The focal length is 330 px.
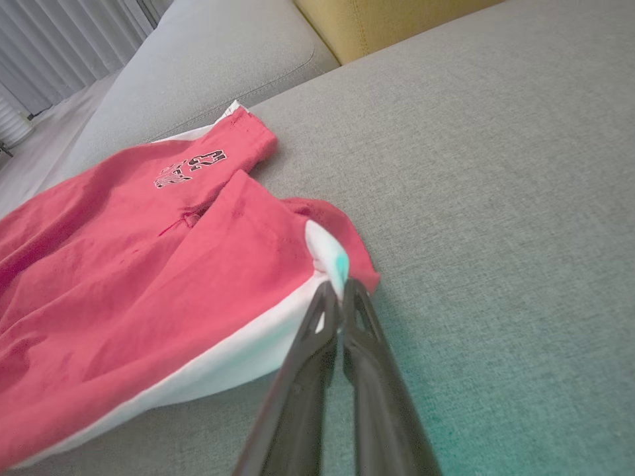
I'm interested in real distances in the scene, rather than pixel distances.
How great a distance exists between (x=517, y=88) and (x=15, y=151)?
11.703 feet

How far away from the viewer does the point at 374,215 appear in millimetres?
189

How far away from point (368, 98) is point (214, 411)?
0.256 meters

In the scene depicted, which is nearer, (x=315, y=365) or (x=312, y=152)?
(x=315, y=365)

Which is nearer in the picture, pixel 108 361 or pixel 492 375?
pixel 492 375

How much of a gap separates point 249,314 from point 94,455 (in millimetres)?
118

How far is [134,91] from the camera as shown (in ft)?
2.231

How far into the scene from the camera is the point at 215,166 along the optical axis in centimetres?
26.4

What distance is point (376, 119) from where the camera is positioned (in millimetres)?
254

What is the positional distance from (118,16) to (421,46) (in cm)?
376.6

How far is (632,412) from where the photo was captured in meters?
0.099

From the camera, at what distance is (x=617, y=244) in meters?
0.132

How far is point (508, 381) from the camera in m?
0.117

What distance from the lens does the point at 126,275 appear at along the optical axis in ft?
0.640

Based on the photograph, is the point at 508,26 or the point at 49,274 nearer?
the point at 49,274

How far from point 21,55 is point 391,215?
4363 millimetres

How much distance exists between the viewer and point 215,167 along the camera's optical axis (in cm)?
26.2

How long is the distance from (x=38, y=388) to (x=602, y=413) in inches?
10.31

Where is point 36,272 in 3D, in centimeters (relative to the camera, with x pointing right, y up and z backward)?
(-20.2, -2.5, -23.8)

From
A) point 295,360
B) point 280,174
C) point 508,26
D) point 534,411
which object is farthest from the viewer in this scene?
point 508,26

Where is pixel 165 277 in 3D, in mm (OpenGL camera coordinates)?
(-75, -20, -164)

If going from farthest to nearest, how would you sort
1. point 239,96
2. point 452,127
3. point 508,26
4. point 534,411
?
1. point 239,96
2. point 508,26
3. point 452,127
4. point 534,411

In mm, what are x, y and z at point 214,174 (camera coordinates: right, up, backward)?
(-76, 46, -251)
